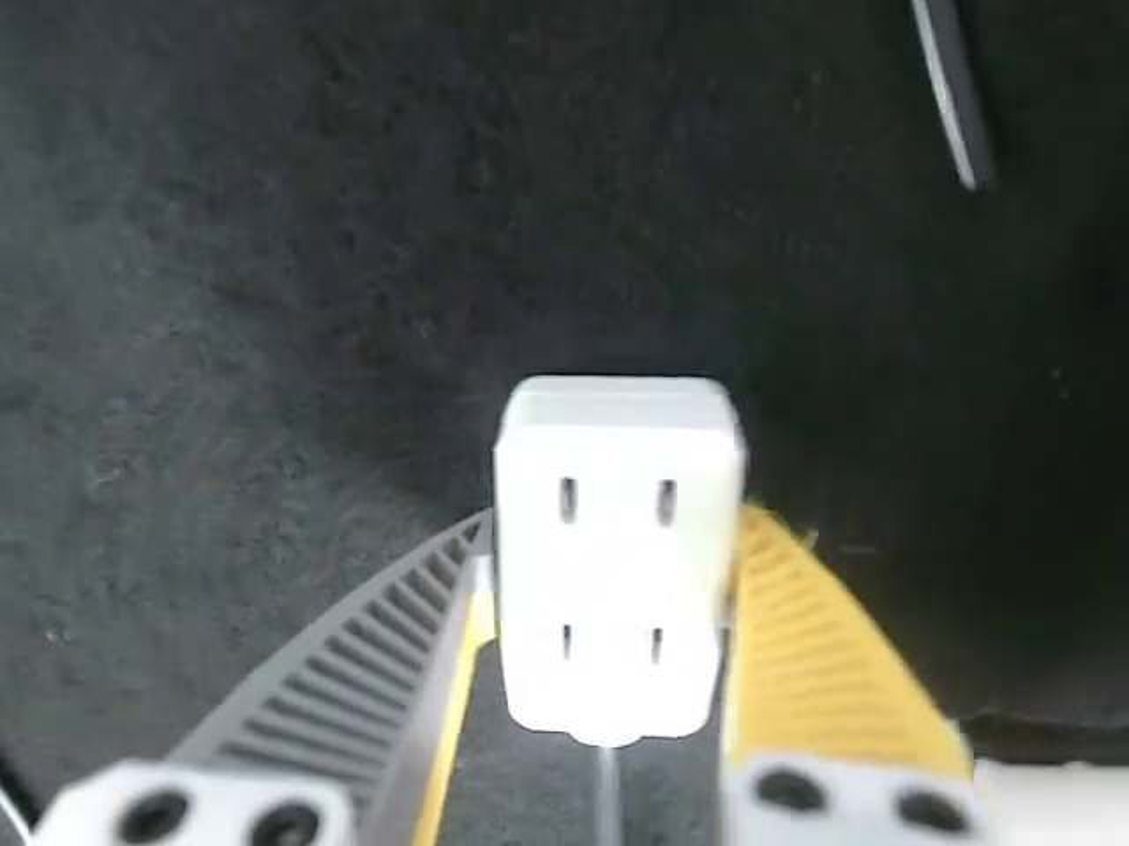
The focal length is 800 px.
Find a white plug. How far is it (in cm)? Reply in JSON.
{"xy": [618, 471], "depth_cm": 10.0}
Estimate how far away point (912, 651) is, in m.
0.134
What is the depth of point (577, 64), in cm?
10.0
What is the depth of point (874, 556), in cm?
12.7
